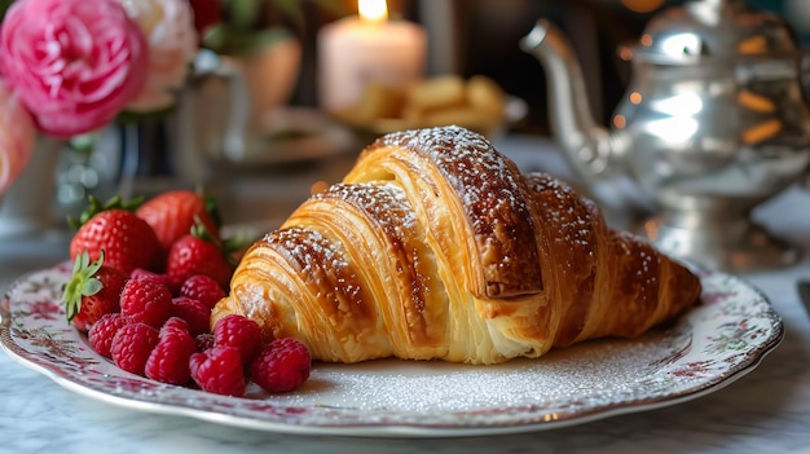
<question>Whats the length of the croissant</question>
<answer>~0.146 m</answer>
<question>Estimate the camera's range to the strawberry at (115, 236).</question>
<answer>~0.539 m</answer>
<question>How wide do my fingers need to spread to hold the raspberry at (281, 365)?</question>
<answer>~0.019 m</answer>
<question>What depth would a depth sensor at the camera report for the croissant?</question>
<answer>~0.494 m</answer>
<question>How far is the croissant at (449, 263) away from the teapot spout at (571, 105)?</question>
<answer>~0.248 m</answer>
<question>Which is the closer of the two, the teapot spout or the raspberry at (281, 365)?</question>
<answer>The raspberry</answer>
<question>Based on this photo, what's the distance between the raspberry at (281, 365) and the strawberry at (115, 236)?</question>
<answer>~0.100 m</answer>
